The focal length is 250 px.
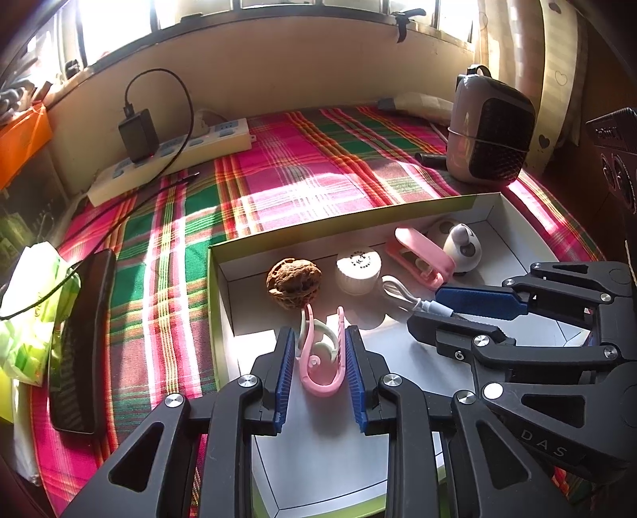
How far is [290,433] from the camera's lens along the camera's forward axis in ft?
0.336

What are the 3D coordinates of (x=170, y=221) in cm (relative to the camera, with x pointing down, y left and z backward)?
(-4.7, 14.0, -19.9)

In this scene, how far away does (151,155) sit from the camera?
0.819ft

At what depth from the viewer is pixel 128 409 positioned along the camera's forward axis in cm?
10.1

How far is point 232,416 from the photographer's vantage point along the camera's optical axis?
60mm

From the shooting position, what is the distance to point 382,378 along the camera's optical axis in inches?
3.09

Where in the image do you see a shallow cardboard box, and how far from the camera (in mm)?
(342,227), 150 mm

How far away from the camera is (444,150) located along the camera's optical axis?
0.972ft

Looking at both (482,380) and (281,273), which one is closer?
(482,380)

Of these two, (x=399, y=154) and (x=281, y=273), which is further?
(x=399, y=154)

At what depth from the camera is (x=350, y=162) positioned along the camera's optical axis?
250mm

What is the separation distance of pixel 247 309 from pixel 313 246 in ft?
0.185

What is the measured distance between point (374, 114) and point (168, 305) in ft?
1.435

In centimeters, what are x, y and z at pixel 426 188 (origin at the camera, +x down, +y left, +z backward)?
(-8.5, -11.2, -22.8)

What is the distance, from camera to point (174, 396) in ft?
0.211

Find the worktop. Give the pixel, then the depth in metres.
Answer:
(303, 167), 0.245 metres

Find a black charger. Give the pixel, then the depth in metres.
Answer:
[136, 134], 0.215 metres

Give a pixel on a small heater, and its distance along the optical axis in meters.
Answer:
[490,132], 0.175 meters

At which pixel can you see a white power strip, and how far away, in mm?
(175,159), 249 mm

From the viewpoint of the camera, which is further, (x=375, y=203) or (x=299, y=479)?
(x=375, y=203)

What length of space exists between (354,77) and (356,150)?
0.778 feet

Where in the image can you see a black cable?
(123, 218)

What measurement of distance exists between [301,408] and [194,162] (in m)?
0.296
